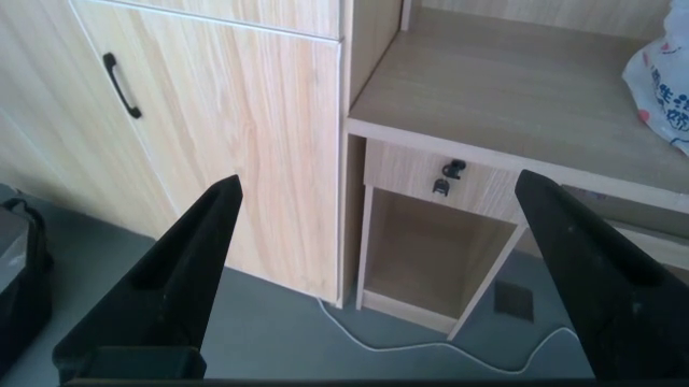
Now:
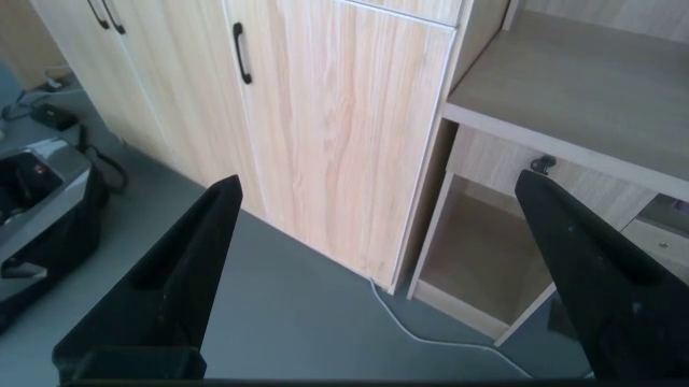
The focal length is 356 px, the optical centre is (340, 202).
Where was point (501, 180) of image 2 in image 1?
[418, 187]
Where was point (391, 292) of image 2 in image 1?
[339, 306]
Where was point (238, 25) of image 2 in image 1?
[109, 56]
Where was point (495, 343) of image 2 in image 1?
[448, 337]
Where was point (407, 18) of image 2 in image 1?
[288, 35]
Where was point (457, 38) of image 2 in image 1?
[344, 51]
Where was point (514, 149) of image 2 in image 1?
[424, 158]
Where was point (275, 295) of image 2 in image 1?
[217, 333]
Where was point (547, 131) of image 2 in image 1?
[452, 136]
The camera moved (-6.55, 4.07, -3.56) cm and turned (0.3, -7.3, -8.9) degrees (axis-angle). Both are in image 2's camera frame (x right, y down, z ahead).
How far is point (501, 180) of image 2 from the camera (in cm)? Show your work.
In image 1: (418, 187)
Lens distortion: small
With the camera's turn undone = (418, 187) rotated by (-0.3, 7.3, 8.9) degrees = (468, 205)
Disparity in x = 468 - 501 = -33 px
Pixels from centre = 468 - 340 = 128 px
Depth = (focal length * move right - pixels from centre * move ahead) / disparity = (356 * (-6.55) - 128 * (-3.56)) / (-33) = (-2331.8 - (-455.68)) / (-33) = -1876.12 / (-33) = 56.9 cm
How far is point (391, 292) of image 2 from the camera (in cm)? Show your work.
In image 1: (339, 306)
Lens distortion: small
With the camera's turn undone = (339, 306) rotated by (-0.3, 7.3, 8.9) degrees = (368, 311)
Disparity in x = 368 - 391 = -23 px
Pixels from centre = 368 - 340 = 28 px
Depth = (focal length * move right - pixels from centre * move ahead) / disparity = (356 * (-6.55) - 28 * (-3.56)) / (-23) = (-2331.8 - (-99.68)) / (-23) = -2232.12 / (-23) = 97.0 cm
